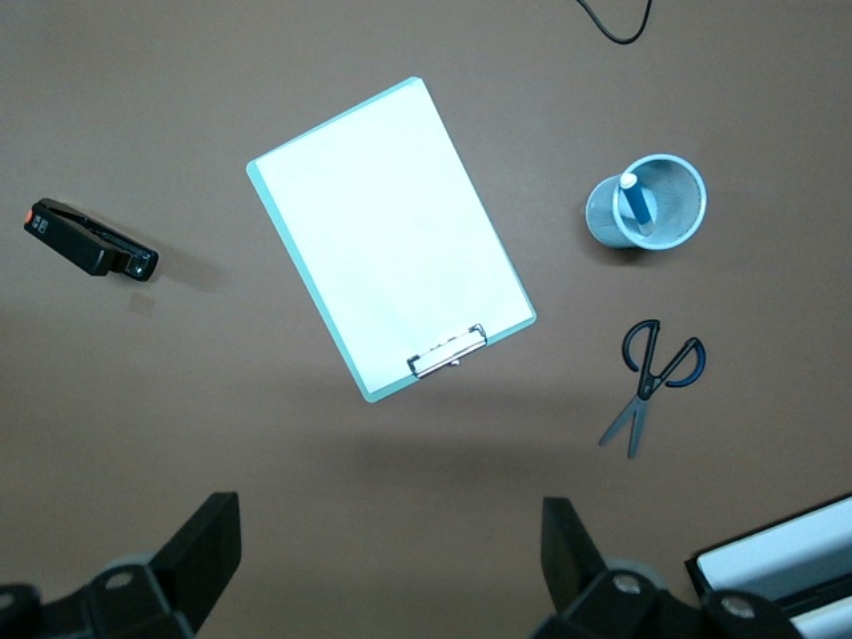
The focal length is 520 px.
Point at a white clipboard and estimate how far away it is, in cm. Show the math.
Location: (370, 200)
Opposite edges: (331, 120), (456, 362)
Span in the image = √((456 - 331)² + (362 - 120)²) = 272 px
Real span ≈ 30.9 cm
Distance = focal length × real span / span in the image = 520 × 30.9 / 272 = 59.1 cm
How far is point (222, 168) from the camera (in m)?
0.586
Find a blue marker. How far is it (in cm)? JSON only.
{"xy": [631, 187], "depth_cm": 48.7}
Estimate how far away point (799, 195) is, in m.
0.579
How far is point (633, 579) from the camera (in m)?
0.104
